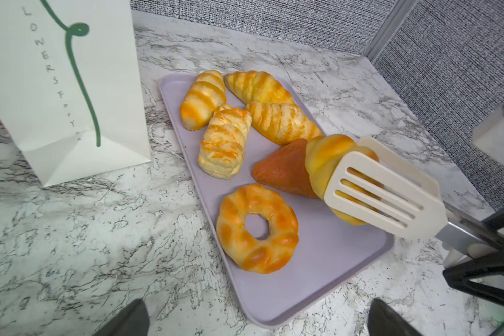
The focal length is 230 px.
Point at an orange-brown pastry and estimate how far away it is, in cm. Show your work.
Pixel: (258, 255)
Opposite edges: (227, 195), (287, 262)
Size in pixels = √((287 − 227)² + (262 − 195)²) = 90 px
Real size ≈ 10.0 cm
Depth = focal length × real size ÷ size in pixels = 230 × 10.0 ÷ 90 = 25.6 cm
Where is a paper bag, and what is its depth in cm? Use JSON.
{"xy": [39, 36], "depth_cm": 16.3}
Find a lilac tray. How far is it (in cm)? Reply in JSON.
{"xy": [336, 248], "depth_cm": 31.5}
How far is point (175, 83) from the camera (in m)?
0.383
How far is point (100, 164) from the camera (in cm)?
26.3
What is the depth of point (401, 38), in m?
0.721
